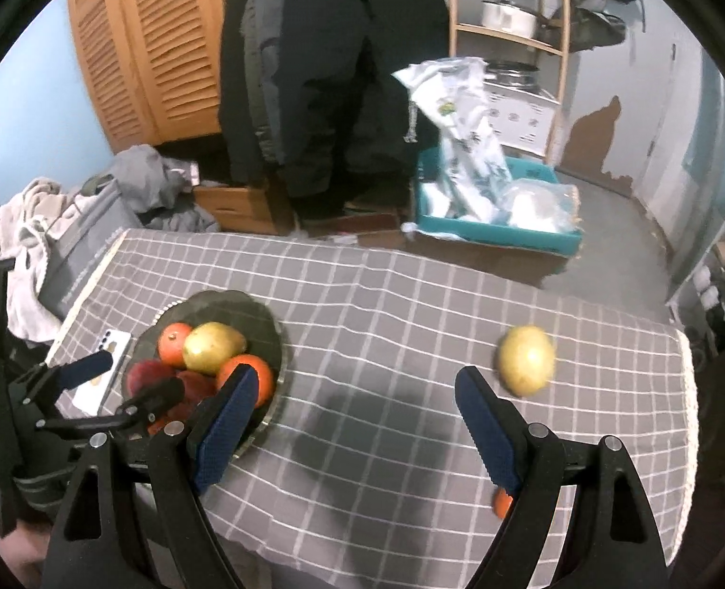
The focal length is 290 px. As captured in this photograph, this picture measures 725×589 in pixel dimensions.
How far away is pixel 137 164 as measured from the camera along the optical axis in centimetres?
62.2

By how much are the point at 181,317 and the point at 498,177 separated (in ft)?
2.075

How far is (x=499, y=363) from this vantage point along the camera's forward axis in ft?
0.975

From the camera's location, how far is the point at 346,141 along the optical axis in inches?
24.07

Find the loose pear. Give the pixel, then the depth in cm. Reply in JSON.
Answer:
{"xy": [526, 359], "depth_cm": 26.7}

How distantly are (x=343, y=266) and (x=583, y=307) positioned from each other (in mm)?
355

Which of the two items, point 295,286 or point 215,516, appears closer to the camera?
point 215,516

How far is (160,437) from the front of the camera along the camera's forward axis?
0.062 metres

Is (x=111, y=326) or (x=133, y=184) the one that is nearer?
(x=111, y=326)

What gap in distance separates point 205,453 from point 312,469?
22.0cm

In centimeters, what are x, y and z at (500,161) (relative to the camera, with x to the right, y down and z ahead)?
(31.9, -30.4, 57.0)

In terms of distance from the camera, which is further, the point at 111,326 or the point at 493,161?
the point at 493,161

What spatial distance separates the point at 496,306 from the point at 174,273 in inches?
20.44

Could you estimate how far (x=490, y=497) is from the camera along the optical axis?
0.755 feet

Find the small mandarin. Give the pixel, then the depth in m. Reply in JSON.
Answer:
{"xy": [500, 503], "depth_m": 0.209}

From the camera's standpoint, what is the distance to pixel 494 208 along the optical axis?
53.4 centimetres

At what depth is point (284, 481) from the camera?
23.0 cm

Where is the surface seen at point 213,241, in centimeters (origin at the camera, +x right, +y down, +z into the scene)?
(-25.9, -9.2, 45.7)

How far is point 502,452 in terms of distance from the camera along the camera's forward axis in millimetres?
67
